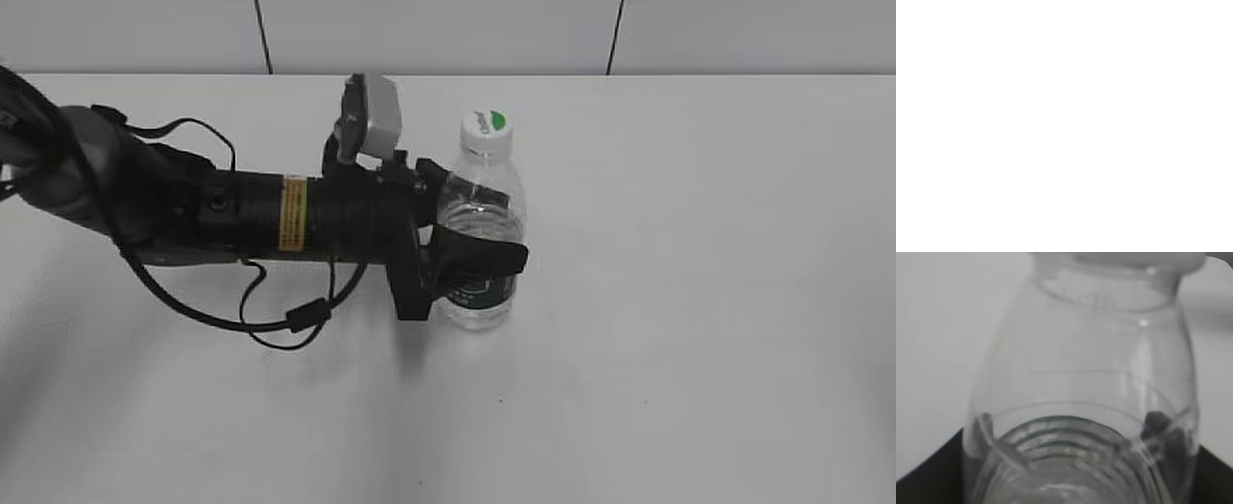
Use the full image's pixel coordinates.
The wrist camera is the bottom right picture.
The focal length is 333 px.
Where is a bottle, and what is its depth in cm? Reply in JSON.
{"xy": [1081, 383], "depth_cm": 26.6}
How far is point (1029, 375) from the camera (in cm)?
26.8
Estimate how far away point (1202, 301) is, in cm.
43.7
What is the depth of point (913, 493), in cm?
7.2
